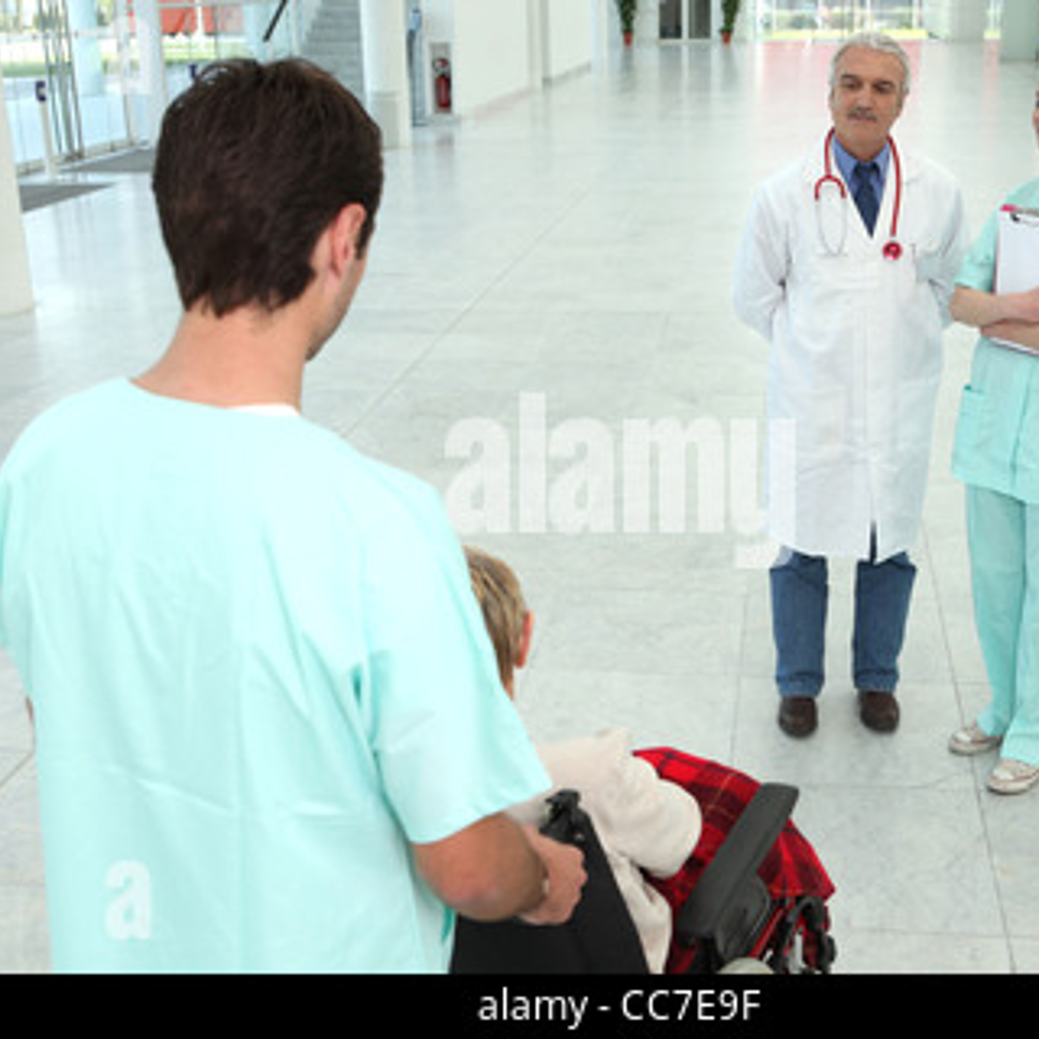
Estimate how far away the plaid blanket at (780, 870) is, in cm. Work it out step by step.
Edges: (675, 748), (675, 973)
Physical size ≈ 32.5 cm
Size in the image = 973 - 748 = 225 px
Focal length ≈ 1430 px
Depth = focal length · physical size / size in the image = 1430 · 32.5 / 225 = 206.6 cm
